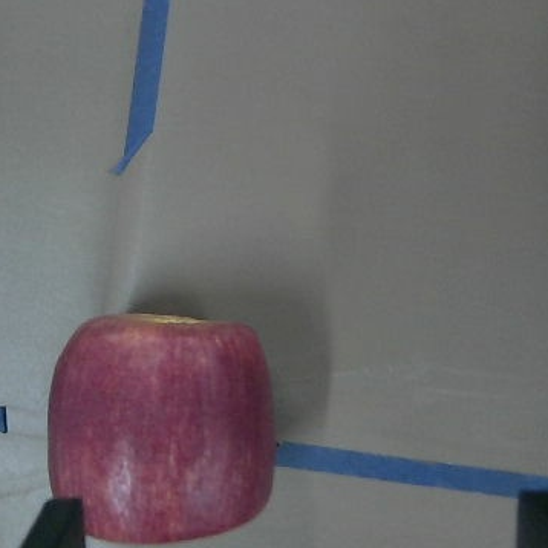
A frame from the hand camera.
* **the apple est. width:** 7 centimetres
